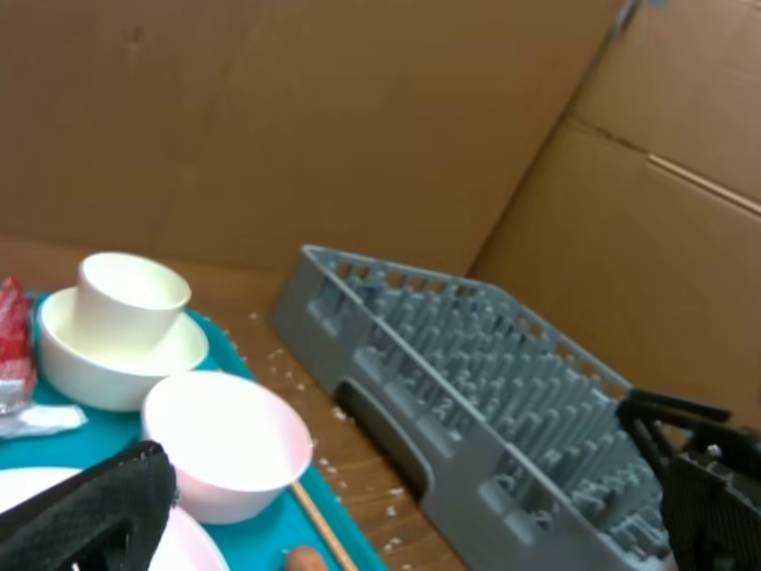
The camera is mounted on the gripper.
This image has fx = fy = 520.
If I push the white bowl at (232, 435) from its left side, will it move toward the centre or away from the centre of the photo? toward the centre
To push the white bowl at (232, 435) off the nearer of the photo's left and right edges, which side of it do I poke, left or right? right
